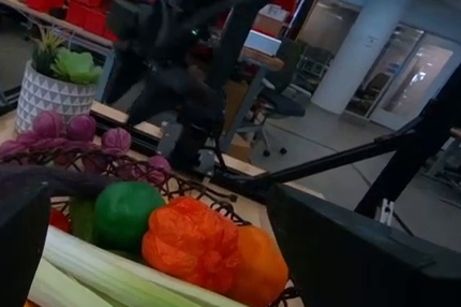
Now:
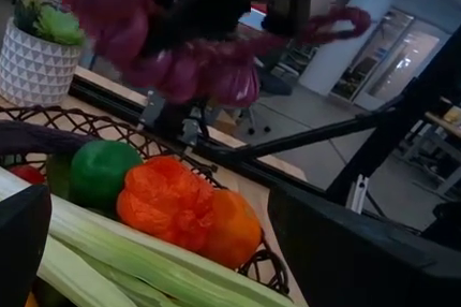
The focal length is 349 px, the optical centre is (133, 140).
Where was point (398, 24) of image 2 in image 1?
[408, 38]
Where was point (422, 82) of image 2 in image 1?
[440, 102]
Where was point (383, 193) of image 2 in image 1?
[412, 215]
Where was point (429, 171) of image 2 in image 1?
[458, 186]
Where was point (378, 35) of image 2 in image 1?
[389, 51]
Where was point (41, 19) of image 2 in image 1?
[57, 61]
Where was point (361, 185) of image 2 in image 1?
[387, 209]
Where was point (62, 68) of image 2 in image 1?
[79, 106]
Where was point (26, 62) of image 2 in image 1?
[44, 103]
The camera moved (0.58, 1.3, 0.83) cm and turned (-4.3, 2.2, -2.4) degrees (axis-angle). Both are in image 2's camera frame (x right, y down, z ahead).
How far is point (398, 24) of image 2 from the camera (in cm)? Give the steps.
Match in image 1: (408, 38)
Lens distortion: too large to triangulate
Estimated depth ≈ 488.4 cm
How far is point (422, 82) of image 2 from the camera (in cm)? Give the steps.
Match in image 1: (440, 102)
Lens distortion: too large to triangulate
Estimated depth ≈ 57.7 cm
